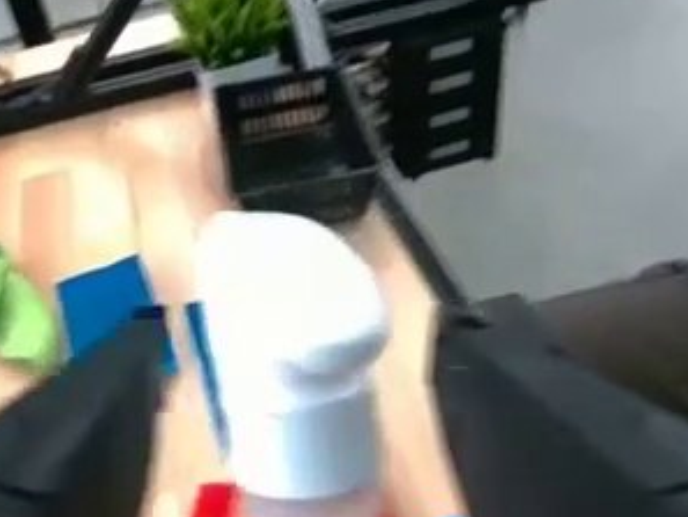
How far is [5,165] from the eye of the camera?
0.654 meters

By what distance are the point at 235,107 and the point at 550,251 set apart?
3.785 feet

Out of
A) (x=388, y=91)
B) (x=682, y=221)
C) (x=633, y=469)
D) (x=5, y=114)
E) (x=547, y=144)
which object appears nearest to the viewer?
(x=633, y=469)

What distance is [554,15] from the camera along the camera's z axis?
2369 mm

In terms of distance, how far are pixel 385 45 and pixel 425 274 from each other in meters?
0.336

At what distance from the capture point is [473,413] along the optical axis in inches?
3.76

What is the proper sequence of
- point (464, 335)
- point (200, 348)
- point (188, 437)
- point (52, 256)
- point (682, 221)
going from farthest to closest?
1. point (682, 221)
2. point (52, 256)
3. point (200, 348)
4. point (188, 437)
5. point (464, 335)

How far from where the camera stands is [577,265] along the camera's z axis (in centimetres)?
161.6

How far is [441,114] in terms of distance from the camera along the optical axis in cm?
82.2

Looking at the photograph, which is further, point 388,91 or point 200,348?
point 388,91

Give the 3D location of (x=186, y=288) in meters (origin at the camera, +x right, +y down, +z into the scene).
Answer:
(-0.112, 0.021, 0.526)

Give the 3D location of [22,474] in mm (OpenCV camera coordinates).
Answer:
(-26, 18, 59)

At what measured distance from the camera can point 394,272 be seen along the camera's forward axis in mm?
526

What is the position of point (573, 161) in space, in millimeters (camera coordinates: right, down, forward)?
(531, -232, 1850)

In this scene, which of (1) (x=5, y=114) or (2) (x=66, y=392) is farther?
(1) (x=5, y=114)

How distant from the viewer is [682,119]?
6.375 feet

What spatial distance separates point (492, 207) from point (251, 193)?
1.300 m

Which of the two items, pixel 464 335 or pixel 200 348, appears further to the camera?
pixel 200 348

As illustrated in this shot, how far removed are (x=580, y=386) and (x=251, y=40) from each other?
57.1 cm

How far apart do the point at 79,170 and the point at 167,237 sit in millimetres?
137

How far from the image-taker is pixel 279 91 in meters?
0.629

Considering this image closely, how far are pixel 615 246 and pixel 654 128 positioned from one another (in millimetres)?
450

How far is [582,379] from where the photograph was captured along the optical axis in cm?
8.6
